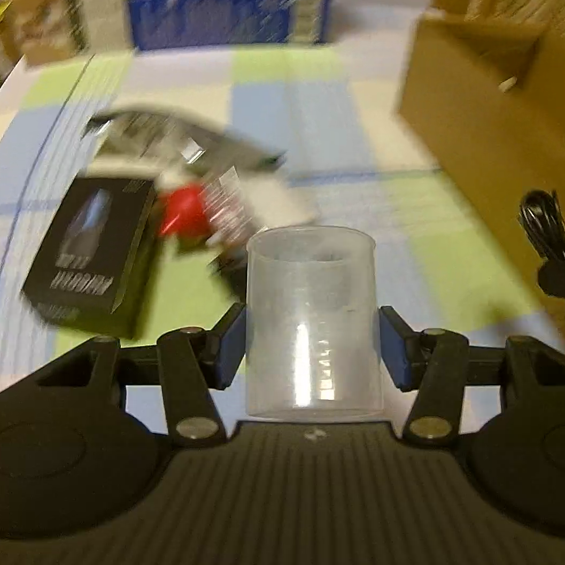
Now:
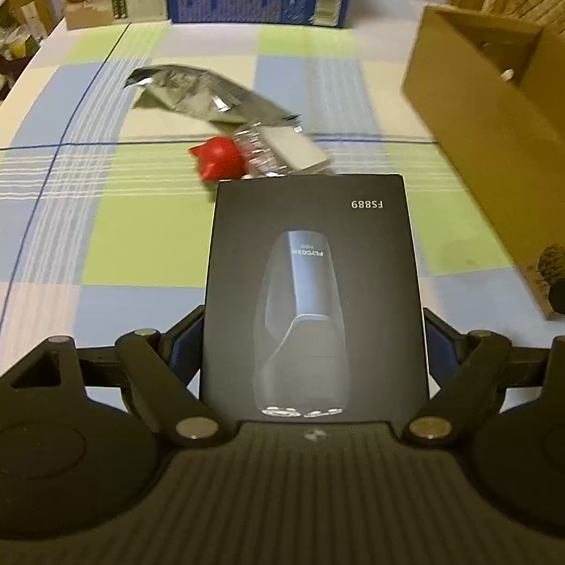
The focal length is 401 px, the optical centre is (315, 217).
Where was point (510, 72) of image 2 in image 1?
[511, 81]
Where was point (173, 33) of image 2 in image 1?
[139, 64]
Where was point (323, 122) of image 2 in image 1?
[312, 156]
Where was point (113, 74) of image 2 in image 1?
[74, 118]
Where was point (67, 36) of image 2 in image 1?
[25, 76]
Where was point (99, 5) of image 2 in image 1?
[58, 39]
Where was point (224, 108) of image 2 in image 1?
[195, 155]
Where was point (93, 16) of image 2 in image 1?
[51, 53]
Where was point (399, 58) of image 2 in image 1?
[388, 74]
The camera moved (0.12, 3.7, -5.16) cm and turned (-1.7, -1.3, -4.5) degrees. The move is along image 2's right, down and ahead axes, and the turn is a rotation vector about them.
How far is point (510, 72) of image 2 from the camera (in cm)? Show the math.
Match in image 1: (511, 81)
Lens distortion: too large to triangulate
Depth: about 51.2 cm
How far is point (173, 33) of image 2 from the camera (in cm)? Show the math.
Match in image 1: (139, 64)
Lens distortion: too large to triangulate
Depth: about 52.9 cm
